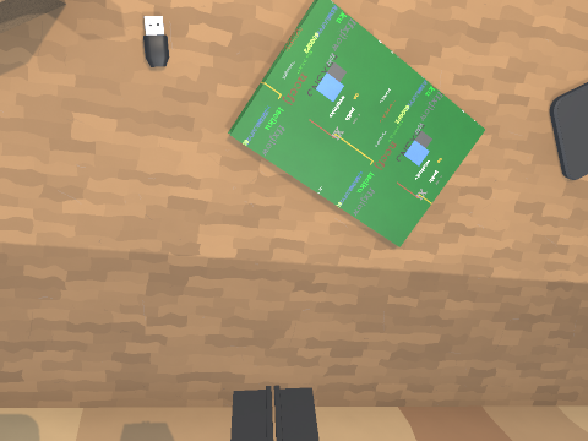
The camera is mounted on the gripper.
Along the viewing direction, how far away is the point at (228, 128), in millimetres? About 383 millimetres
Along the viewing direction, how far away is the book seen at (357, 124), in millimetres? About 394 millimetres
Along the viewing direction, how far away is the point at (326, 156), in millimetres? About 396 millimetres
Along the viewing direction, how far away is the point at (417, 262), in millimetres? About 459 millimetres
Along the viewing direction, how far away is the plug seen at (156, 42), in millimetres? About 344 millimetres
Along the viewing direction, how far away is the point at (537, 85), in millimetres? About 436 millimetres
